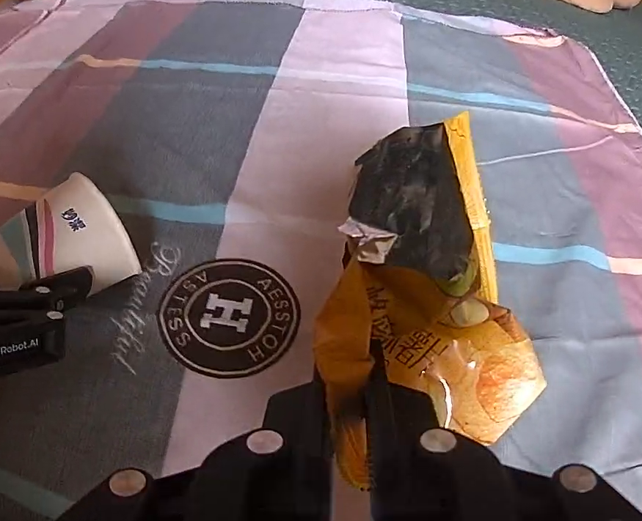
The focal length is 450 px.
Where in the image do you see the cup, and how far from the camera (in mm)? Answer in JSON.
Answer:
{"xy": [87, 234], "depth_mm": 228}

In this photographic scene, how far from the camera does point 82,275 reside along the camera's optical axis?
218 millimetres

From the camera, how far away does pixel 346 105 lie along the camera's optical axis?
0.393 metres

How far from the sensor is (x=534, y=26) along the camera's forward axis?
1.984 feet

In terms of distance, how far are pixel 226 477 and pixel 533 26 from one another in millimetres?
767

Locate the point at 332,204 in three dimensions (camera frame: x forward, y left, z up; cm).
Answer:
(31.2, -0.8, 3.9)

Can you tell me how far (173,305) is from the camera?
0.835 feet

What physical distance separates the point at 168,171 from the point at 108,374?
0.539 feet

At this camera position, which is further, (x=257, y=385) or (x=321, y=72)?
(x=321, y=72)

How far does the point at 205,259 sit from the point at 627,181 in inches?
14.91

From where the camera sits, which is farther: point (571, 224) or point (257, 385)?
point (571, 224)

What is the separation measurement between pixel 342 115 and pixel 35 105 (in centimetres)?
31.8

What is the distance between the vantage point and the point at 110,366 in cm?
22.7

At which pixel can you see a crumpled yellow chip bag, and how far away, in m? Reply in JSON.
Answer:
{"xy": [432, 344], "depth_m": 0.123}

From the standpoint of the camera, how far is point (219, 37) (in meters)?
0.475

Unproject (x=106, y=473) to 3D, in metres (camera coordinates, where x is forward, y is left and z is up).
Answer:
(0.191, 0.109, -0.107)

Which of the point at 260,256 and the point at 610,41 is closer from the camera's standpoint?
the point at 260,256

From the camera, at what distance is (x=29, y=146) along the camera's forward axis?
13.35 inches

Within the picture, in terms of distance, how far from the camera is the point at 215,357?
0.775 ft
